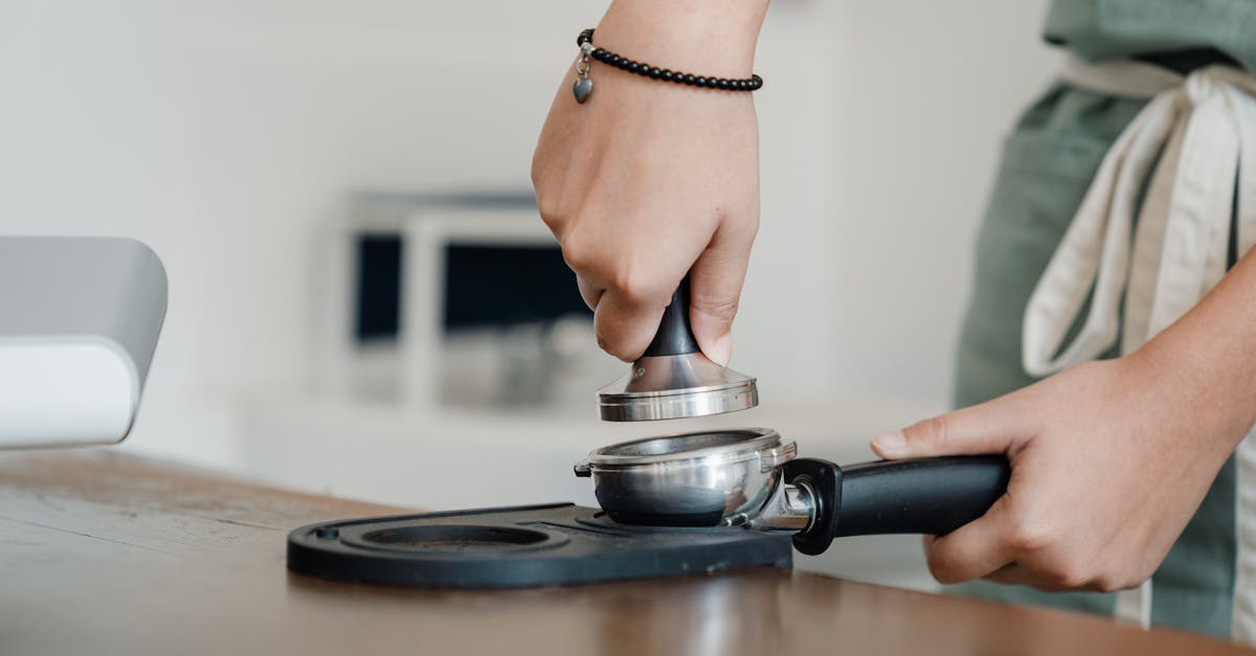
Tell me how far into the scene the beaded bracelet sits, measured from the camera.
(A) 220mm
(B) 331mm
(C) 500mm
(D) 754mm
-> (D) 754mm
What's the distance to the espresso machine part seen at (786, 489) from the camera position?
(A) 481mm
(B) 200mm
(C) 744mm
(D) 310mm
-> (C) 744mm
depth of the black portafilter handle seen at (894, 495)
(A) 759mm
(B) 2208mm
(C) 1294mm
-> (A) 759mm
Determine the distance from the black portafilter handle seen at (894, 495) to the black rubber tamping mat seen at (521, 549).
(A) 73mm
(B) 155mm
-> (B) 155mm
i need the depth for the black rubber tamping mat seen at (521, 549)
(A) 1277mm
(B) 682mm
-> (B) 682mm
which is deeper the spot at pixel (1023, 536) or the spot at pixel (1223, 546)
(A) the spot at pixel (1023, 536)
(B) the spot at pixel (1223, 546)
-> (B) the spot at pixel (1223, 546)
The coffee tamper: less than 2000mm from camera?
(A) No
(B) Yes
-> (B) Yes
